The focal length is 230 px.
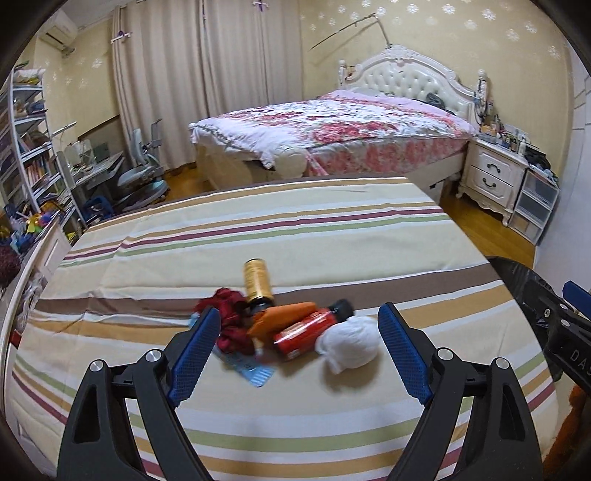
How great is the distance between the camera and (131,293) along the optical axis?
22.7 centimetres

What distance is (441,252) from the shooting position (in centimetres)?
23.9

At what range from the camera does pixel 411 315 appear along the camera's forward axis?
184 millimetres

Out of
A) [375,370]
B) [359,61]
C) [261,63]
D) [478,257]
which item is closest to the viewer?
[375,370]

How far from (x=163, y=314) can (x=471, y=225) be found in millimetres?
1766

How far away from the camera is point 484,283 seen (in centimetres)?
19.4

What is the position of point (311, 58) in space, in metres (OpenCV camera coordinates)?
(0.196, -2.801, 2.473)

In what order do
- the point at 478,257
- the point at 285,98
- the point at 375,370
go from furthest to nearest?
the point at 285,98 > the point at 478,257 > the point at 375,370

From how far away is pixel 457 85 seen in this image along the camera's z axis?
4.156 feet

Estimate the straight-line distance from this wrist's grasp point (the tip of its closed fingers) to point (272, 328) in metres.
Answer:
0.05

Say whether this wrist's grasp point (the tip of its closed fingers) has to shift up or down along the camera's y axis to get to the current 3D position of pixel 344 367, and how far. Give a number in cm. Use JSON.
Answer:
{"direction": "down", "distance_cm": 5.1}

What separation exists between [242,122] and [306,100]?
7.788 ft

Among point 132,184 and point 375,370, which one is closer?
point 375,370

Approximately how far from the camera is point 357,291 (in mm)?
212

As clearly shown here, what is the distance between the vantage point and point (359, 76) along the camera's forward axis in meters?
2.10

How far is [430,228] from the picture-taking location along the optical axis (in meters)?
0.27

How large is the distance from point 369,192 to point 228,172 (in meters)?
1.02

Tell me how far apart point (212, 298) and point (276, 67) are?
327.7 centimetres

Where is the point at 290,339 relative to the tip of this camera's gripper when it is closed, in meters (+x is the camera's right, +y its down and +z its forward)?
(-0.005, 0.032, 0.027)

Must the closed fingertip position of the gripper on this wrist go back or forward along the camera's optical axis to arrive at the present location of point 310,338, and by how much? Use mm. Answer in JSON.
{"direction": "forward", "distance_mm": 31}

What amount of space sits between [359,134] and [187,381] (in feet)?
2.88

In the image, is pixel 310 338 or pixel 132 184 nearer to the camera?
pixel 310 338

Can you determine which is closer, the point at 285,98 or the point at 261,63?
the point at 261,63

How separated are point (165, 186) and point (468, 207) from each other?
2.79 metres

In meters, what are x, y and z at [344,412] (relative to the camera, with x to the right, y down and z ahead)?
(0.033, 0.117, 0.129)

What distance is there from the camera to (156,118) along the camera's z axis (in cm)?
193.0

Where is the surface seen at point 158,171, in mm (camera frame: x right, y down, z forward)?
(-1435, -793, 1905)
